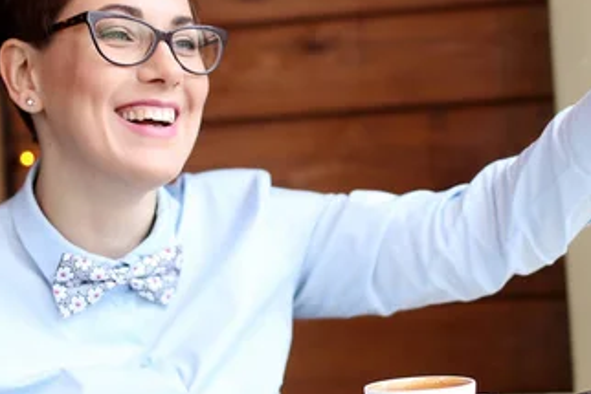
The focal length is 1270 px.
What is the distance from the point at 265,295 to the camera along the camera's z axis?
172cm

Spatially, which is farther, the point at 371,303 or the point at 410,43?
the point at 410,43

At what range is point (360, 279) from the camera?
177cm

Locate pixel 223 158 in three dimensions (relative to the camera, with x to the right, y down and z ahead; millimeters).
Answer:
(-148, -79, 2606)

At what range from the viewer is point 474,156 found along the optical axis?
245 centimetres

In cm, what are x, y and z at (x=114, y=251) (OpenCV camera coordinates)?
(-24, 7, 170)

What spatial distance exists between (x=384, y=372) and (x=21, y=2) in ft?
3.82

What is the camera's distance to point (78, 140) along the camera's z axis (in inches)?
63.7

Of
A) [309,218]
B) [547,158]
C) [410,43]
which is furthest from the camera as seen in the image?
[410,43]

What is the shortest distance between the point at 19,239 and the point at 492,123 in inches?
42.6

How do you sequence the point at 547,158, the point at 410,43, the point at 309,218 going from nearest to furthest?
the point at 547,158
the point at 309,218
the point at 410,43

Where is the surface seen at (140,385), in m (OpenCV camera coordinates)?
(-0.19, 0.23, 1.55)

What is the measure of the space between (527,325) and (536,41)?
1.79 ft

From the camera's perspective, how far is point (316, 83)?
8.31 feet

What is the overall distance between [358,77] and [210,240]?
0.83 metres

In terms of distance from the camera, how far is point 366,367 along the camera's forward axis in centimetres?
253

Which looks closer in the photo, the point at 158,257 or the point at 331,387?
the point at 158,257

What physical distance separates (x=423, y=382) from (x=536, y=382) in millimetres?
1196

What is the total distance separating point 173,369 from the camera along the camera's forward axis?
1.60 metres

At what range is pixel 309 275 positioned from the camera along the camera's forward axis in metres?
1.83

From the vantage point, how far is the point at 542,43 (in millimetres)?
2401

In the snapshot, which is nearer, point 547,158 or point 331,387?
point 547,158

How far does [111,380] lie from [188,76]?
0.40m
